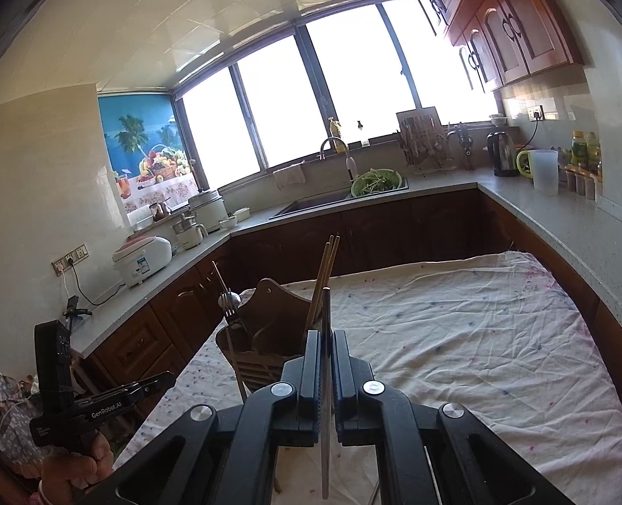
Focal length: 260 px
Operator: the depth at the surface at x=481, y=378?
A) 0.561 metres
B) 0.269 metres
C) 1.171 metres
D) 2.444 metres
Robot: B
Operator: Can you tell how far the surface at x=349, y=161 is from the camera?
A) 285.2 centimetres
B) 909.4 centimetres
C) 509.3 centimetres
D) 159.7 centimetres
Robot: D
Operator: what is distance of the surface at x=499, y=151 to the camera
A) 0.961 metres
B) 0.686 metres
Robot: A
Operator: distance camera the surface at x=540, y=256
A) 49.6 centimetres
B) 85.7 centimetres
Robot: A
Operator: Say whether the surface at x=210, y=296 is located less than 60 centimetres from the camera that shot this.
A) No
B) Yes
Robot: A
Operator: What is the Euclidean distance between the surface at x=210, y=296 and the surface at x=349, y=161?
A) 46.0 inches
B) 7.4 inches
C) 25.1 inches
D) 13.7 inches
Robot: A
